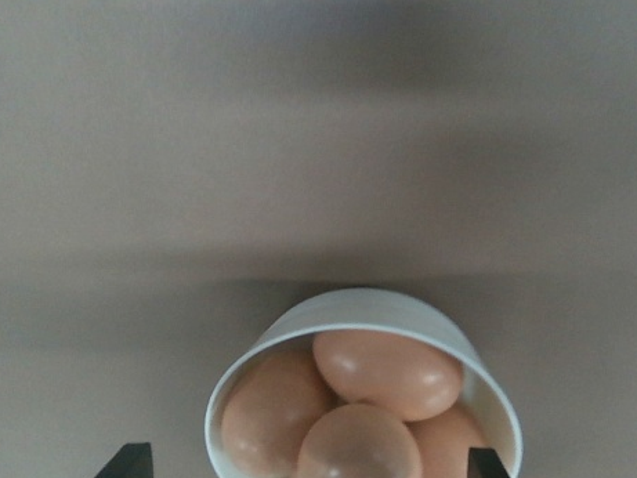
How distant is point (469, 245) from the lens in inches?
8.21

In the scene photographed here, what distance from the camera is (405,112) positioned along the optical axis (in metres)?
0.19

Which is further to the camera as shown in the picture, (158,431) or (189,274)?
(158,431)

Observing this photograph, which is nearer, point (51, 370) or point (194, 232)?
point (194, 232)

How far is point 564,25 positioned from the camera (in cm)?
17.3

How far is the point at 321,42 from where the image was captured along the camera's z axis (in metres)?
0.18

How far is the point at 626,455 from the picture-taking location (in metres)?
0.24

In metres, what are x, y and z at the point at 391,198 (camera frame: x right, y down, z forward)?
(0.028, -0.015, 0.204)

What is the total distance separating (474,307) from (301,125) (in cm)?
10.2

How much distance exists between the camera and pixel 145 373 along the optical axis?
0.26 m

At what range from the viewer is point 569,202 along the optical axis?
0.643 ft

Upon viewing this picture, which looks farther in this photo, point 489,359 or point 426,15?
point 489,359

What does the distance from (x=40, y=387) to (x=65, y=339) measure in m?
0.04

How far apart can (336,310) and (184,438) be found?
0.429ft

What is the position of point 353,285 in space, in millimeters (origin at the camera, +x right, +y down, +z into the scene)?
(15, 19, 222)

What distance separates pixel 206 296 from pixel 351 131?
9.5 cm

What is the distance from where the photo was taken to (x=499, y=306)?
0.714ft

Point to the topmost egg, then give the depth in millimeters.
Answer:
[361, 464], 180 millimeters
